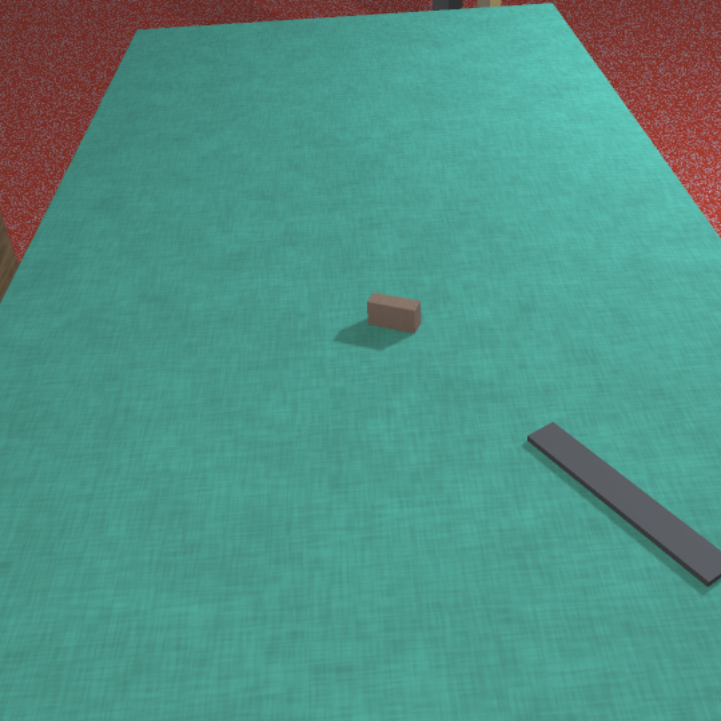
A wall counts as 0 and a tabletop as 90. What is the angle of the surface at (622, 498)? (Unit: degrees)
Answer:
around 90 degrees
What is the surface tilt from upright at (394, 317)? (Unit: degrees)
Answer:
around 0 degrees
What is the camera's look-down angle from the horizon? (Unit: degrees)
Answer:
around 38 degrees
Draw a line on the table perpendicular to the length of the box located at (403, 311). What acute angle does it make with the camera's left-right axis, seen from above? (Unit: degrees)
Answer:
around 65 degrees
